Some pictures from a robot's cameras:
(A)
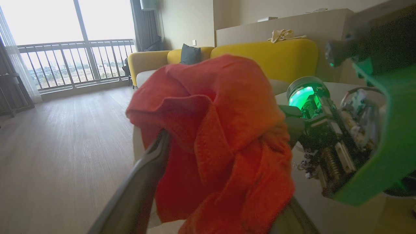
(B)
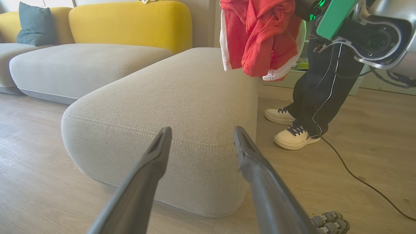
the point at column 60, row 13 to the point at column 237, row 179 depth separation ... 0.89 meters.
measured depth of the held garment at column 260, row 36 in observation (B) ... 0.20 meters.
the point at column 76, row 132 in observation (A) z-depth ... 1.41 meters.
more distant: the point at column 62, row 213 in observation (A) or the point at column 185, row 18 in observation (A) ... The point at column 185, row 18 in observation (A).
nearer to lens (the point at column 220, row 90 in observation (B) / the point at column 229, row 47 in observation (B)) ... The point at column 229, row 47 in observation (B).
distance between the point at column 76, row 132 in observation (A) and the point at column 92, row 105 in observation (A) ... 0.84 meters.
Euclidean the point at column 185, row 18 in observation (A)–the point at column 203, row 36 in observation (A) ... 0.54 meters.
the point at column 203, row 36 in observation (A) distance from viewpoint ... 2.39 meters.
